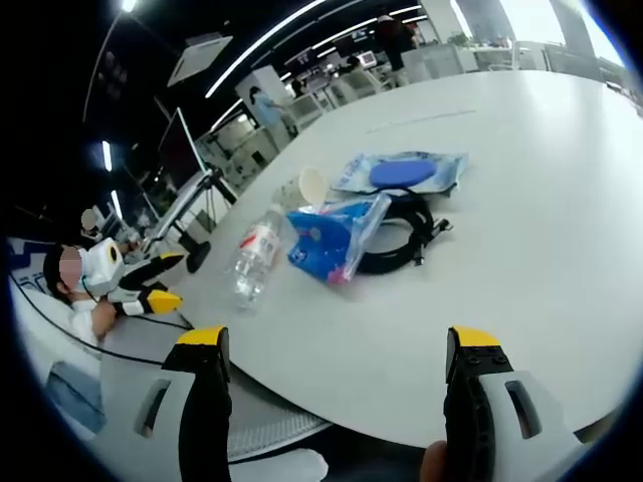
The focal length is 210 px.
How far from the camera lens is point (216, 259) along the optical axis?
0.441 metres

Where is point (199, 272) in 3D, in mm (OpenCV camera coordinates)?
(-335, 96, 448)

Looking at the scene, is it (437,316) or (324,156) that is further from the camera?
(324,156)

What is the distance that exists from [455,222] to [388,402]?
0.616 ft

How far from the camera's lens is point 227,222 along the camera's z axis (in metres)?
0.578

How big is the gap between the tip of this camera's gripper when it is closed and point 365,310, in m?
0.068

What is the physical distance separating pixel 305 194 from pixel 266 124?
3.695 m

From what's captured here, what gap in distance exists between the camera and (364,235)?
200 millimetres

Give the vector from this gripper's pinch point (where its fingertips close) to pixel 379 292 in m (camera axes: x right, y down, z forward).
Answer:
(0.033, 0.001, 0.069)

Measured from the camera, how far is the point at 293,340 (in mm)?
202

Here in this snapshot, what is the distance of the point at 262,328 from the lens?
0.766ft

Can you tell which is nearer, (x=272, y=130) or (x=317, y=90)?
(x=317, y=90)

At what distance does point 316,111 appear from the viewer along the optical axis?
2698 millimetres

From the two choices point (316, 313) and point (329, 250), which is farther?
point (329, 250)

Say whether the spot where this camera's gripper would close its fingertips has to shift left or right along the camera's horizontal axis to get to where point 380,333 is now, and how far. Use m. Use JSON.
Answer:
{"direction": "right", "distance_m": 0.029}

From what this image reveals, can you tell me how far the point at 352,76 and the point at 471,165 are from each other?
2.841 m

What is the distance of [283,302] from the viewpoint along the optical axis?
0.248 metres

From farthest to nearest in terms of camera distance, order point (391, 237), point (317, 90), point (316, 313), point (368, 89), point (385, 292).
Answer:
point (317, 90) > point (368, 89) > point (391, 237) > point (316, 313) > point (385, 292)

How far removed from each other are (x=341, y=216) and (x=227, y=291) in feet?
0.816

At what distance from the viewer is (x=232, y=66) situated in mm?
3182

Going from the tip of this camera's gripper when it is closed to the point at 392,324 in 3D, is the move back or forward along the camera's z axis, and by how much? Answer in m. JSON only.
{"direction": "forward", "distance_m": 0.040}

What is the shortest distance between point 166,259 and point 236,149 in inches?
189.20

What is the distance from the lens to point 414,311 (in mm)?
166

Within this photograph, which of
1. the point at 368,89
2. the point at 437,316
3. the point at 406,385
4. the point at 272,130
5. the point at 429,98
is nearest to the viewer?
the point at 406,385

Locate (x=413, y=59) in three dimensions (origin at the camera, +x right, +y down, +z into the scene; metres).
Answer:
(0.595, -1.307, 1.104)

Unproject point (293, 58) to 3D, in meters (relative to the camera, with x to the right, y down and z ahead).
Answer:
(-0.668, -2.943, 2.613)

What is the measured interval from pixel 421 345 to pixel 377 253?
4.09 inches
